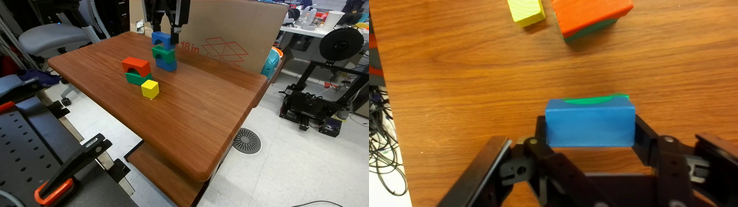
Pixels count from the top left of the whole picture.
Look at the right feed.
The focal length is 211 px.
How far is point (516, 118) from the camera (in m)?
0.263
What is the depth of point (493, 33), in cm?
25.0
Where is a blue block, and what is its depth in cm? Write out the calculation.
Position in the image: (590, 127)
Endpoints: (545, 121), (635, 120)
Span in the image = √((635 − 545)² + (121 − 120)²) = 90 px
Real span ≈ 6.2 cm
Distance = focal length × real span / span in the image = 211 × 6.2 / 90 = 14.5 cm
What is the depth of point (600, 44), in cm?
23.5
